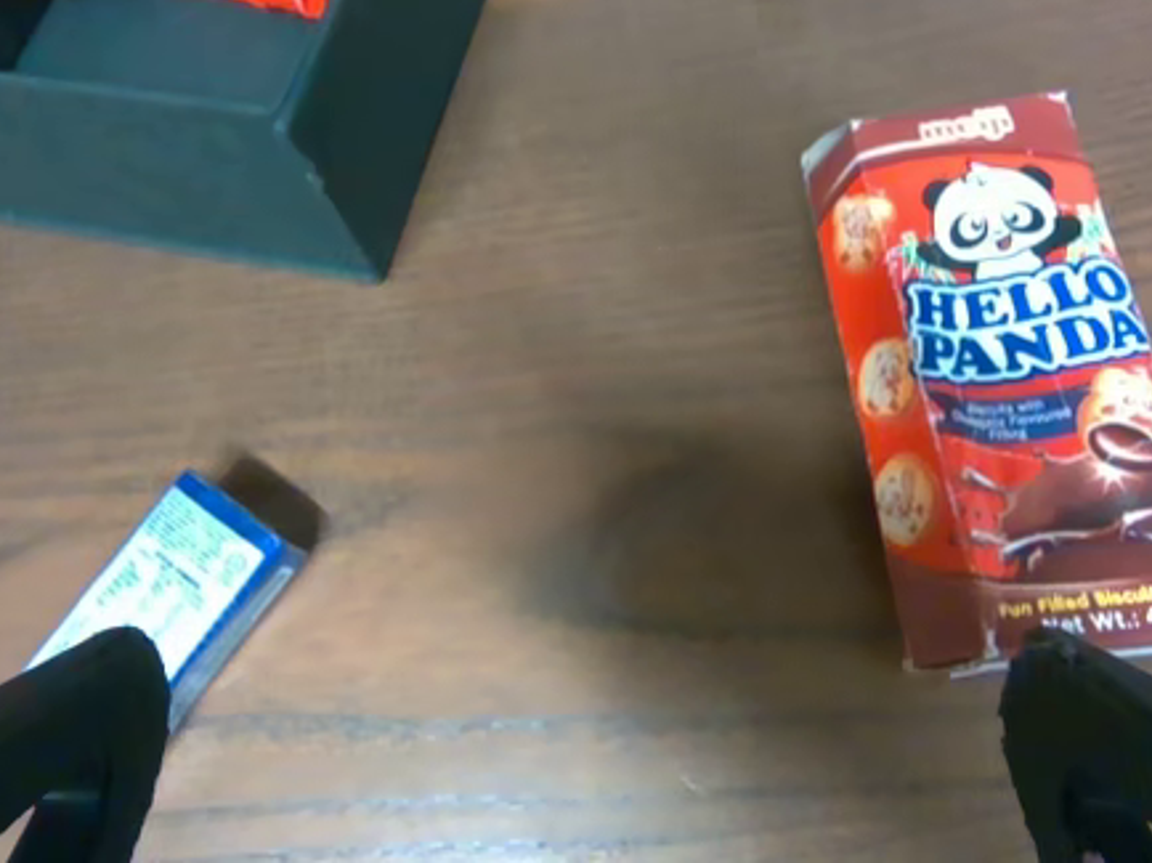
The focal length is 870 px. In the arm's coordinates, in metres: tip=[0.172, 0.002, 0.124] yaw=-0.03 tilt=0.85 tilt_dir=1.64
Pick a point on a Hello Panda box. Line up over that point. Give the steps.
Hello Panda box: at (1041, 495)
Where the gripper would land: (639, 734)
Gap right in the image ≈ 0.093 m
Gap up in the image ≈ 0.049 m
Image right, in the arm's axes = (cos(yaw), sin(yaw)) = (cos(-0.03), sin(-0.03)) = (1.000, -0.030)
Image up, in the arm's axes = (-sin(yaw), cos(yaw)) = (0.030, 1.000)
Move = gap right × image right + gap up × image up = 0.093 × (1.000, -0.030) + 0.049 × (0.030, 1.000) = (0.094, 0.046) m
Target = tip + move = (0.172, 0.002) + (0.094, 0.046) = (0.266, 0.048) m
Length of the move = √(0.094² + 0.046²) = 0.105 m
Lined up before moving (within 0.02 m)? 0.105 ≥ 0.02, so no
